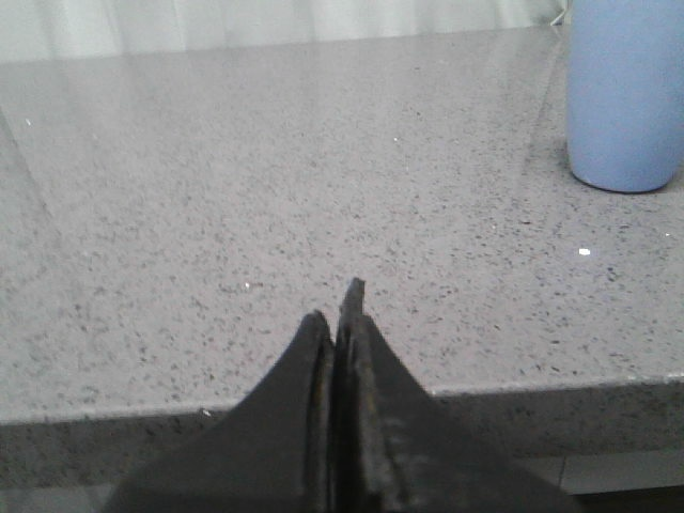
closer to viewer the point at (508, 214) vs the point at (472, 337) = point at (472, 337)
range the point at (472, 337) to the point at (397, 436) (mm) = 146
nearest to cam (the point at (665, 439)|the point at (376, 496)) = point at (376, 496)
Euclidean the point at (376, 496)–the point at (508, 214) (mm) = 246
